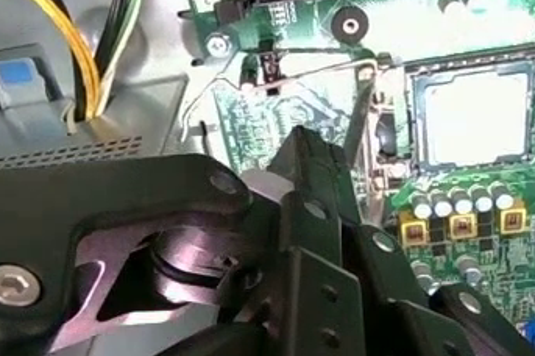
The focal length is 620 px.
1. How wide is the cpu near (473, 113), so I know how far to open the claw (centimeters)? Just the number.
3.8
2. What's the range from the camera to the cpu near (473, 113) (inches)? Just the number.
8.1
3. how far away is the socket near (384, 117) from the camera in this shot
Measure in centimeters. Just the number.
21.1
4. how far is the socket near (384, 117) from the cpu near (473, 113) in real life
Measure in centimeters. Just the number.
2.9
